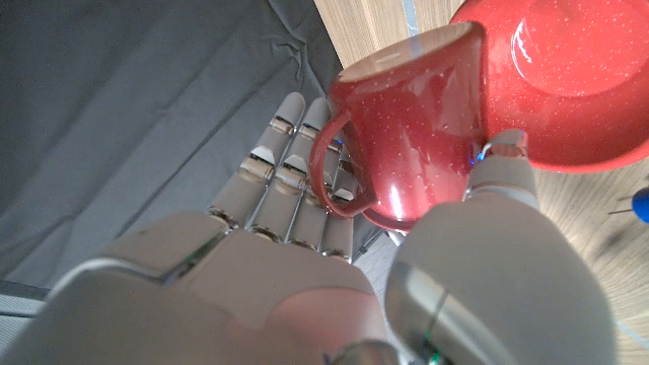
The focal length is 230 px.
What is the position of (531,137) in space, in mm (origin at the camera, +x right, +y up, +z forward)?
(208, 50, 231)

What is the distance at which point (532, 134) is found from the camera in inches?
9.07

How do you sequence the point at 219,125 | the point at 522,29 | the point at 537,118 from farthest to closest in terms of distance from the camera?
1. the point at 219,125
2. the point at 537,118
3. the point at 522,29

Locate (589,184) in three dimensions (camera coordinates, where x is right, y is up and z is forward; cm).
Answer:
(29.0, 0.7, 25.0)

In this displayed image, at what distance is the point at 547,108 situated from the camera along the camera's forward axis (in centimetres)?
22.3

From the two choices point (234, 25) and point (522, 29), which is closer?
point (522, 29)

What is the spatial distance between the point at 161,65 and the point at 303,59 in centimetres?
27.6

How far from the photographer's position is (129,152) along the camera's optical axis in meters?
0.454

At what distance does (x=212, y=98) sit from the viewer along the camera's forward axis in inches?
18.55

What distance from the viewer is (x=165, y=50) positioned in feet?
1.315

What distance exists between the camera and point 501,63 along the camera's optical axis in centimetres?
23.0

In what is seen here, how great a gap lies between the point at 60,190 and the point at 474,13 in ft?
2.275

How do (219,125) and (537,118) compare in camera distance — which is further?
(219,125)

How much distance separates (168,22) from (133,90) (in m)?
0.129

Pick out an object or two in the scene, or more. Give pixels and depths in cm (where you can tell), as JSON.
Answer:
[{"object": "bowl", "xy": [568, 91], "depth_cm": 20.7}, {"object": "cup", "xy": [406, 132]}]

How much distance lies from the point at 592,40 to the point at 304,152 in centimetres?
23.9

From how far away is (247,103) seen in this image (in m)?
0.508

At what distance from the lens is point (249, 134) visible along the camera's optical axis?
1.787ft
